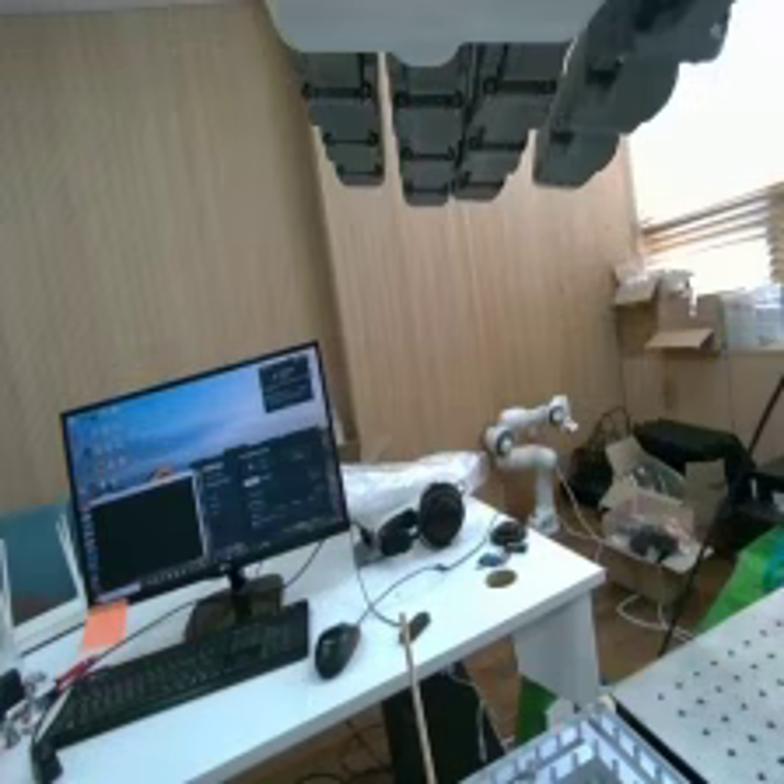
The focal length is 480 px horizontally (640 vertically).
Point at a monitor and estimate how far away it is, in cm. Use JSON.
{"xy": [211, 481], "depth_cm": 101.3}
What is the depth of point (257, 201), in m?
2.658
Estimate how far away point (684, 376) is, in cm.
286.5
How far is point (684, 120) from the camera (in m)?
2.984
